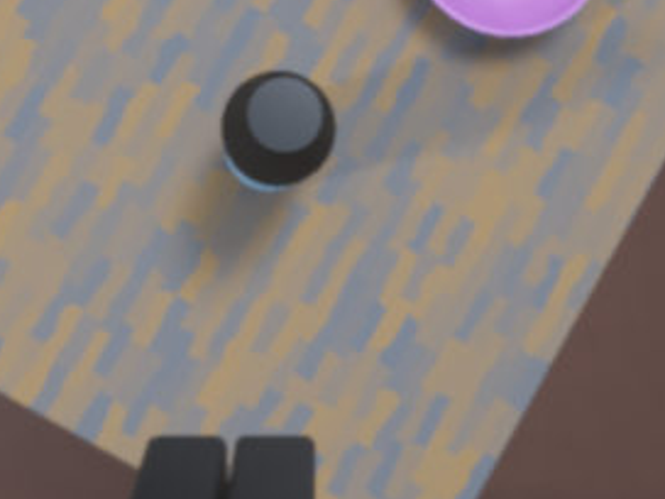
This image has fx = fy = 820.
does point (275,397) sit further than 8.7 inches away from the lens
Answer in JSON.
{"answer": true}
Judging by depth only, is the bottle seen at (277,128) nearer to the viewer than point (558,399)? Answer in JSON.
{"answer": true}
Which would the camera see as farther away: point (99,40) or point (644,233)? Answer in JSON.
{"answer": "point (644,233)"}
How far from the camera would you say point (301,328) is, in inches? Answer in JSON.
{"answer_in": 19.5}
